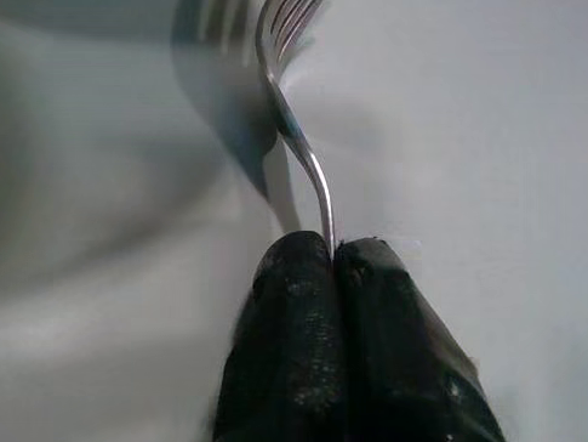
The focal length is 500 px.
- Give me the depth of the surface at column 383, row 293.
- 3 in.
- The surface at column 370, row 395 vs the point at column 302, row 154, which is nearer the lens?
- The surface at column 370, row 395.
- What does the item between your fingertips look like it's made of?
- Shiny metal
- Is the camera more than 1.8 in away from the surface at column 289, row 260?
- Yep.
- How long would a straight line from the surface at column 370, row 395 to the point at column 302, row 154 be?
- 2 in.
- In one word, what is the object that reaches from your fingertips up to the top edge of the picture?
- Fork
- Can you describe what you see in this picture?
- Two dark gripper fingertips are holding a fork by its handle over a pale, smooth surface, with shadows to its left.
